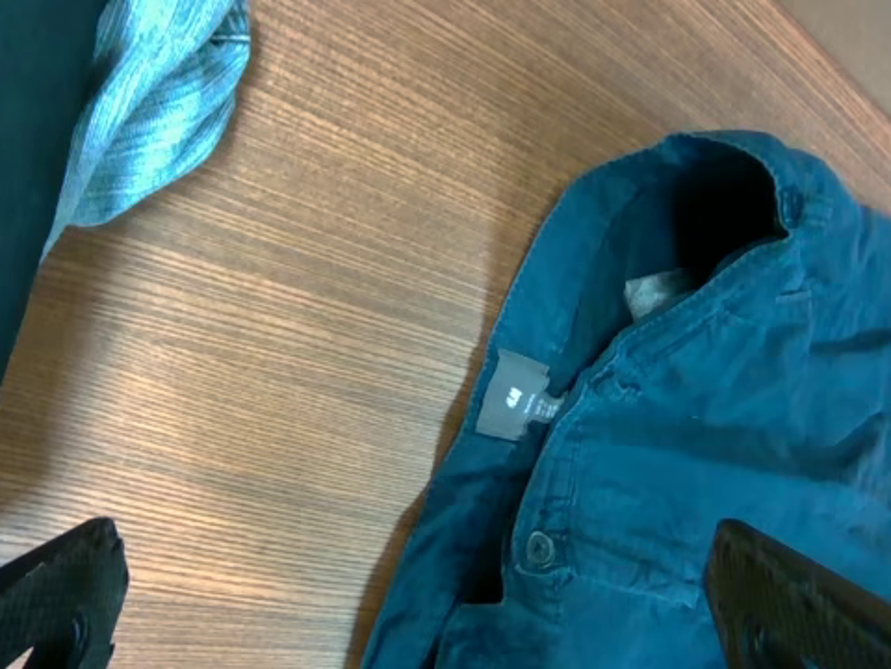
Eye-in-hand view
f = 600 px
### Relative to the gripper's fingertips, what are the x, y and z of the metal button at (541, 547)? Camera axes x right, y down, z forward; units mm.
60, 70, 201

